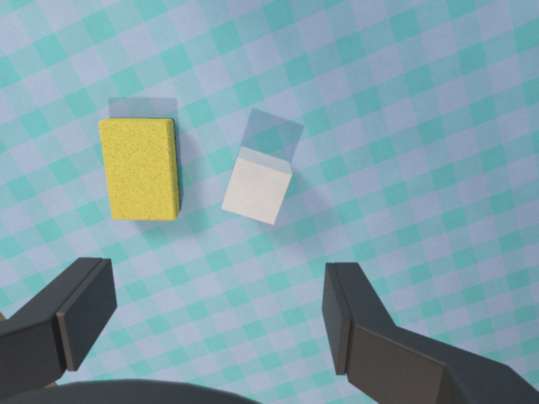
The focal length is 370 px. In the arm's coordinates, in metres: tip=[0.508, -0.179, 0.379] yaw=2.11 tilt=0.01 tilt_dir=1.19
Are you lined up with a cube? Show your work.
Cube: at (257, 185)
Where the gripper would land: (254, 124)
Gap right in the picture ≈ 0.006 m
Gap up in the picture ≈ -0.052 m
Picture right, in the arm's axes = (cos(yaw), sin(yaw)) = (cos(2.11), sin(2.11)) = (-0.513, 0.858)
Picture up, in the arm's axes = (-sin(yaw), cos(yaw)) = (-0.858, -0.513)
Move = gap right × picture right + gap up × picture up = 0.006 × (-0.513, 0.858) + (-0.052) × (-0.858, -0.513) = (0.042, 0.032) m
Target = tip + move = (0.508, -0.179) + (0.042, 0.032) = (0.550, -0.147) m
Distance to move = √(0.042² + 0.032²) = 0.053 m
Lined up (within 0.02 m)? 0.053 ≥ 0.02, so no
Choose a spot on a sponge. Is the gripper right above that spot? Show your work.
Sponge: at (141, 167)
Where the gripper would land: (254, 124)
Gap right in the picture ≈ -0.119 m
Gap up in the picture ≈ -0.044 m
Picture right, in the arm's axes = (cos(yaw), sin(yaw)) = (cos(2.11), sin(2.11)) = (-0.513, 0.858)
Picture up, in the arm's axes = (-sin(yaw), cos(yaw)) = (-0.858, -0.513)
Move = gap right × picture right + gap up × picture up = -0.119 × (-0.513, 0.858) + (-0.044) × (-0.858, -0.513) = (0.099, -0.080) m
Target = tip + move = (0.508, -0.179) + (0.099, -0.080) = (0.607, -0.259) m
Distance to move = √(0.099² + (-0.080)²) = 0.127 m
Lined up (within 0.02 m)? 0.127 ≥ 0.02, so no
